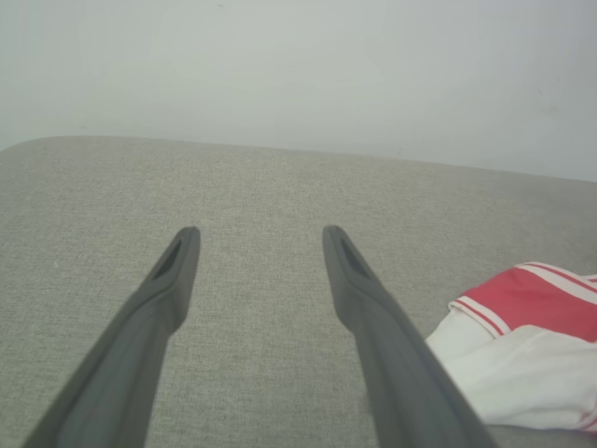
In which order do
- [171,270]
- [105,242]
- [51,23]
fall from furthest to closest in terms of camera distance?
[51,23] > [105,242] > [171,270]

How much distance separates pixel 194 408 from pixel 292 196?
0.724 feet

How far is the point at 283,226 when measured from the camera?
298 mm

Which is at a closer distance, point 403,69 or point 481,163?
point 403,69

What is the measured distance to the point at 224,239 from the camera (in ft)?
0.900

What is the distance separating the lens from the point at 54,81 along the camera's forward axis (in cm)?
51.1

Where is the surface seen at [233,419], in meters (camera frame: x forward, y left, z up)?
(0.175, 0.037, -0.110)

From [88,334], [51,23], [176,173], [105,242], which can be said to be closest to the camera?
[88,334]

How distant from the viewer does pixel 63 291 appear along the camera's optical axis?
0.697 feet

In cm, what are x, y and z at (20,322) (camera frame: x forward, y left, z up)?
(19.1, 18.7, -6.7)

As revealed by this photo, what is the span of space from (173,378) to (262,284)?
0.089 meters

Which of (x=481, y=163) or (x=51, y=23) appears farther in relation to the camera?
(x=481, y=163)

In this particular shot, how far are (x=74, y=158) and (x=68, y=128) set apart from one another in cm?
28.9

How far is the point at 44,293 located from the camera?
209mm

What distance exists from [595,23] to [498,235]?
501 mm

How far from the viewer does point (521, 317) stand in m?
0.236

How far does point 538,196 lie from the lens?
43.0 cm

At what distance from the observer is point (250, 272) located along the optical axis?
250 mm

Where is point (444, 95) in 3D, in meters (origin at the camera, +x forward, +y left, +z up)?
(0.587, -0.267, 0.237)

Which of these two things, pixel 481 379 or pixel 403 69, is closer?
pixel 481 379

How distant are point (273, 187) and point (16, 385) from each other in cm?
26.9

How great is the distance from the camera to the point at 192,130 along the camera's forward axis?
0.591 m

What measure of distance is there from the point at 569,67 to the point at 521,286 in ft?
1.820
